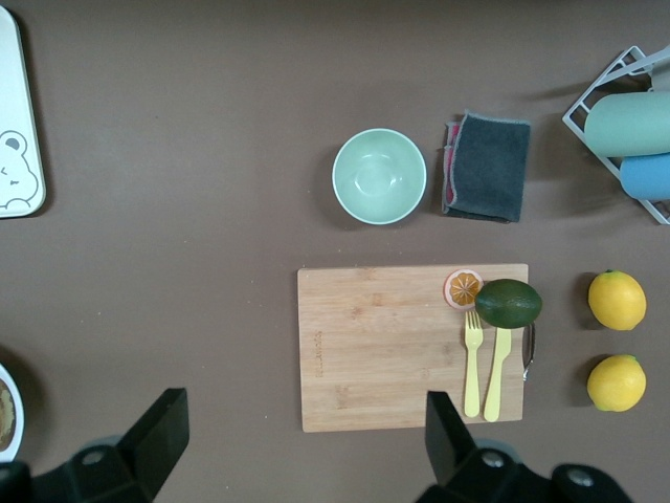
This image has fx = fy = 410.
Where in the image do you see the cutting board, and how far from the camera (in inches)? (x=408, y=347), 22.7 inches
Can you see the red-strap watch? no
